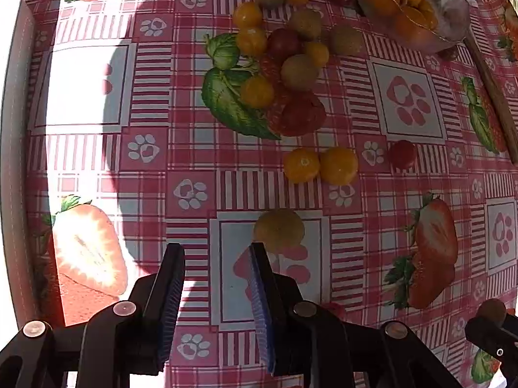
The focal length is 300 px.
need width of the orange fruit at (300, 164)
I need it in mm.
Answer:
22
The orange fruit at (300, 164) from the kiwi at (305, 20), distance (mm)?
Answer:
107
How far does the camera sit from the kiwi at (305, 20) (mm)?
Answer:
189
